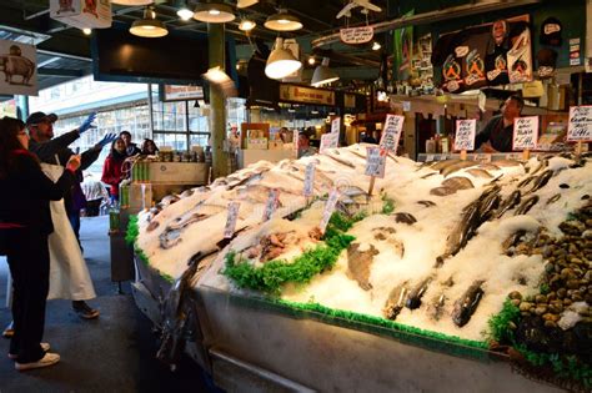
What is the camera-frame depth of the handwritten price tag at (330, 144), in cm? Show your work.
Opposite edges: (319, 152), (338, 134)
Actual span across the line of sight: about 24.9 cm
Span in pixels = sqrt((338 - 319)^2 + (152 - 134)^2) = 26 px
Focal length: about 530 px
Depth = focal length * actual span / span in pixels = 530 * 24.9 / 26 = 507.6 cm
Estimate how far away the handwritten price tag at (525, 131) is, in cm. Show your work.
Opposite edges: (525, 116), (525, 150)
Actual span across the line of sight: about 24.2 cm
Span in pixels = 150 - 116 = 34 px
Depth = focal length * actual span / span in pixels = 530 * 24.2 / 34 = 377.2 cm
